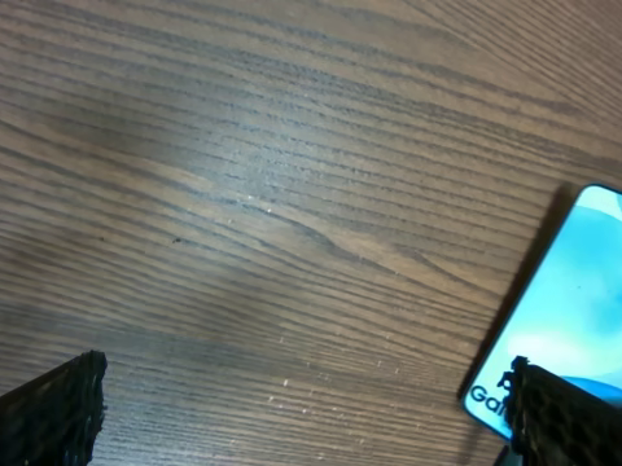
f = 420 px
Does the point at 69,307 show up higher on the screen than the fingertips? Yes.
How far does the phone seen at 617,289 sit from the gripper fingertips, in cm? 22.8 cm from the fingertips.
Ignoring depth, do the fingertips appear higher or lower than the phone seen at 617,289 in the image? The fingertips are lower in the image.
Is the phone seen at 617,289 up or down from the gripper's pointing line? Shift down.
